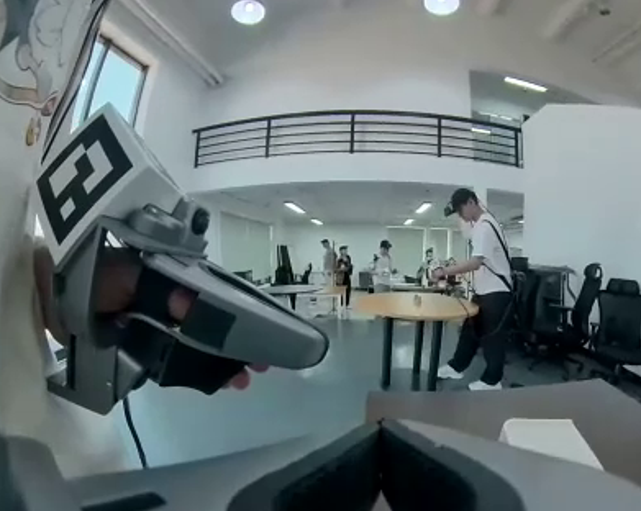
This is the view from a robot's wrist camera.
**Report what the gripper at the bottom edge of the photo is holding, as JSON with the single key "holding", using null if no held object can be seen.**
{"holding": null}

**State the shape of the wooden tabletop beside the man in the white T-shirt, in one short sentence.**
The tabletop has a rounded shape.

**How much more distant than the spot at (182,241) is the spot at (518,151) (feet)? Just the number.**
9.7

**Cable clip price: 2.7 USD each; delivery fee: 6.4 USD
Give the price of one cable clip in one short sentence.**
One cable clip costs 2.7 USD.

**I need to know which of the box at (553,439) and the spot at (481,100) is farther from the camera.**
spot at (481,100)

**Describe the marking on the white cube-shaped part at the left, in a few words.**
A black-and-white square marker pattern

